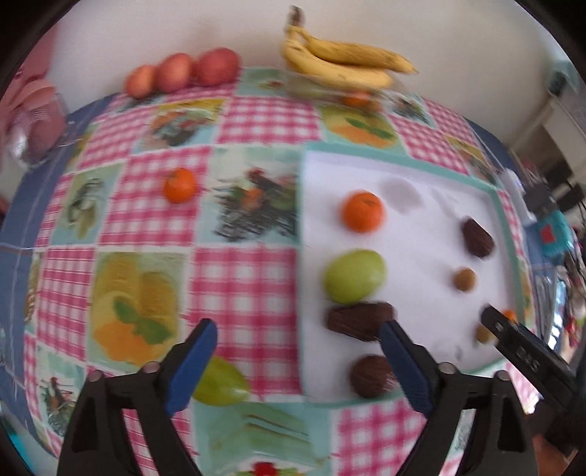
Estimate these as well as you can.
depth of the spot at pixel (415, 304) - 186mm
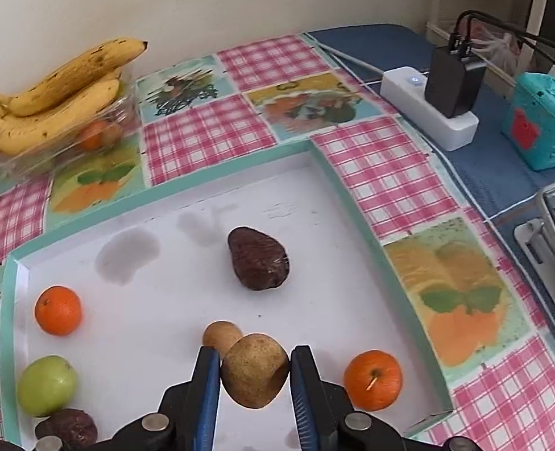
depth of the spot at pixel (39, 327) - 233mm
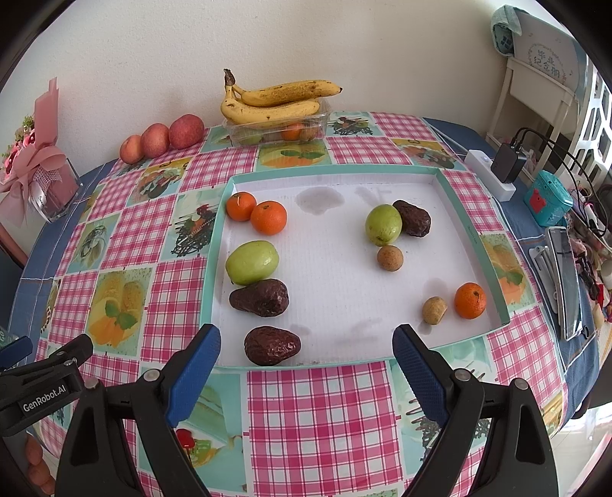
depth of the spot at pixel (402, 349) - 95mm
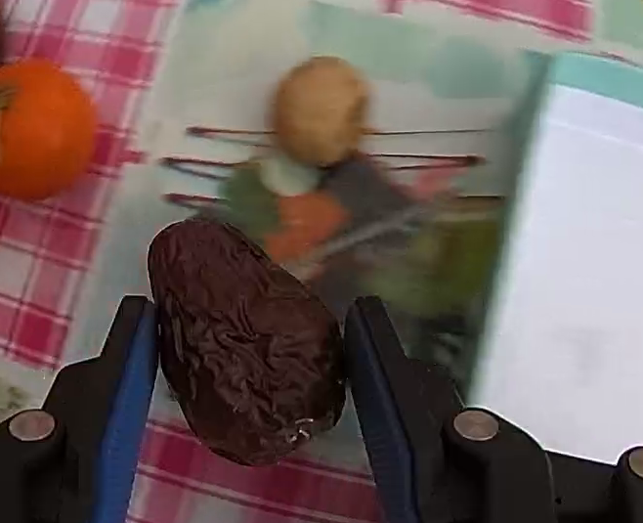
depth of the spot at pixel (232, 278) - 114mm
